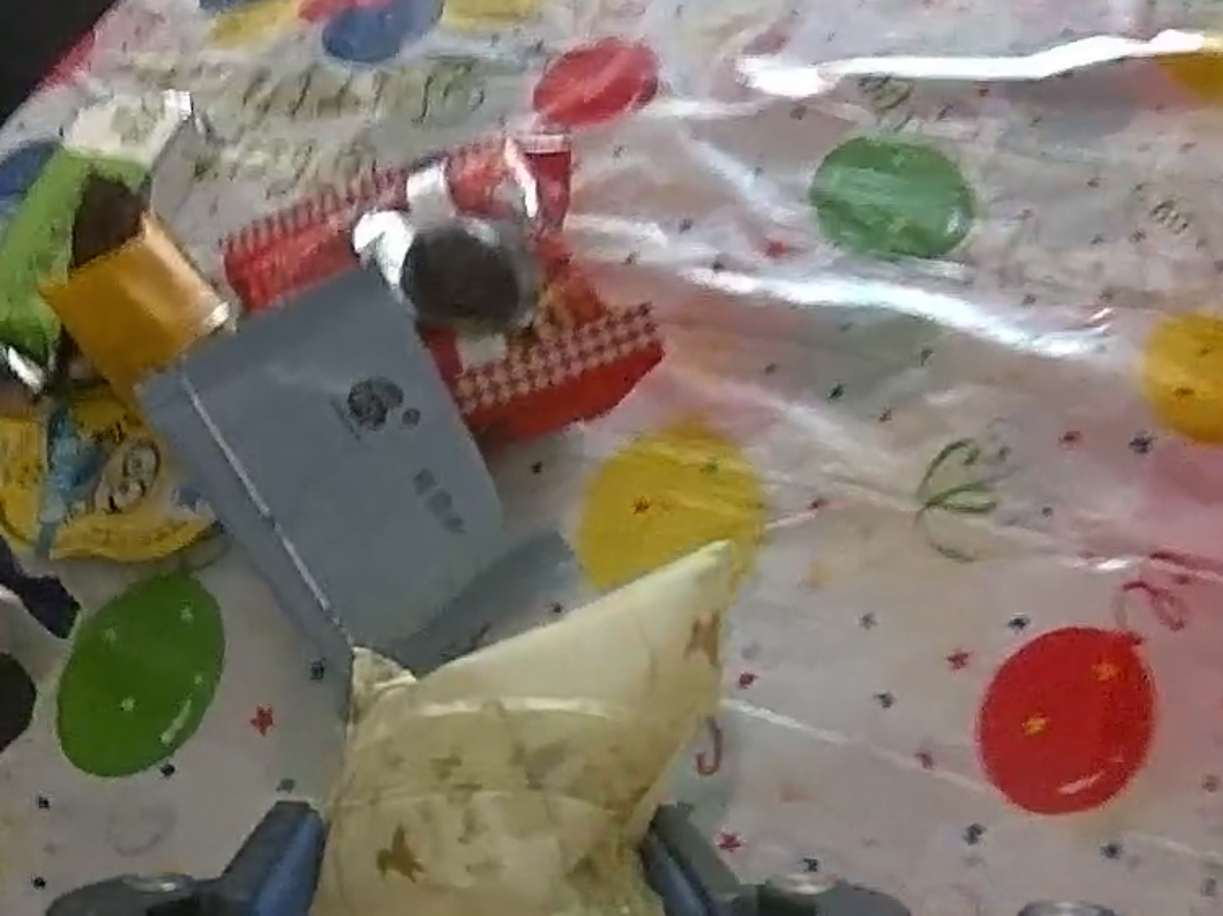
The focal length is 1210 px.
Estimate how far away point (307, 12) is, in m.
0.42
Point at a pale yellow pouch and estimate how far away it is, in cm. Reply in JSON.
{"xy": [484, 898], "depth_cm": 11.6}
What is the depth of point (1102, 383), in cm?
26.2
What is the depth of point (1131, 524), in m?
0.24
